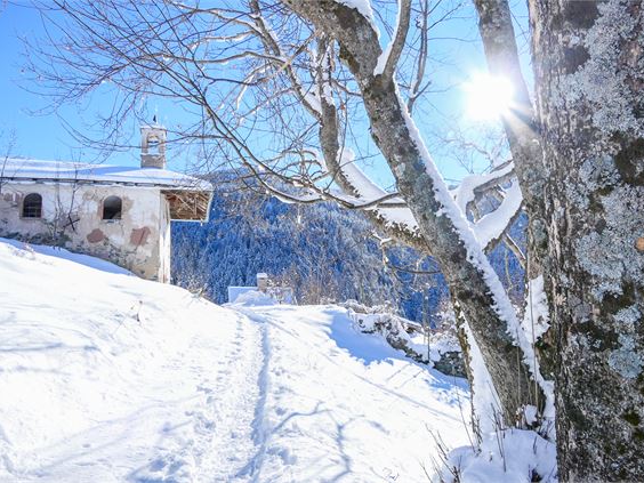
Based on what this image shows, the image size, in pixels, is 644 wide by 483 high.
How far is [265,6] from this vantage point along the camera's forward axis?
12.7 feet

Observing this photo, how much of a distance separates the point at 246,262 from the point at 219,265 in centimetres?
273

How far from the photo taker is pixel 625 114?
88 centimetres

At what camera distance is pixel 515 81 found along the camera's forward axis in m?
1.88

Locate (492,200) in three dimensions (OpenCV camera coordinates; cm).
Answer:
(238, -57, 619)

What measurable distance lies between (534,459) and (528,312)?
65cm

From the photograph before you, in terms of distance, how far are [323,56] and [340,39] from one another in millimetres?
1497

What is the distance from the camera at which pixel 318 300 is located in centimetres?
2339

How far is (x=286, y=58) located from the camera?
3.43 meters

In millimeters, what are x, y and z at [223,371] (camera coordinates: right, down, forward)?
(-1206, 1589, 5437)

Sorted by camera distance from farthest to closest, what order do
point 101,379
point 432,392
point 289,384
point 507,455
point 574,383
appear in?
1. point 432,392
2. point 289,384
3. point 101,379
4. point 507,455
5. point 574,383

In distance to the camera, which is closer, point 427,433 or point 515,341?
point 515,341

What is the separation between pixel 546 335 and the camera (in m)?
1.93

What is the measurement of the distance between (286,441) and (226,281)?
143 feet

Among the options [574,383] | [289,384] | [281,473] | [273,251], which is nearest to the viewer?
[574,383]

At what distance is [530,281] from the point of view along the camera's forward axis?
6.99 feet

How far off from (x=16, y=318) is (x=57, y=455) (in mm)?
2084

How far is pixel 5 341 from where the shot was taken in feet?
12.4

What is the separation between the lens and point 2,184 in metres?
13.6

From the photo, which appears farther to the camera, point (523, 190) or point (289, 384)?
point (289, 384)

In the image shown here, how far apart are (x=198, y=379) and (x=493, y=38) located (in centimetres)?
445

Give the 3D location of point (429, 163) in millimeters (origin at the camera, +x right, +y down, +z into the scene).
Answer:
(508, -365, 2091)

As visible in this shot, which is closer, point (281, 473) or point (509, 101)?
point (509, 101)
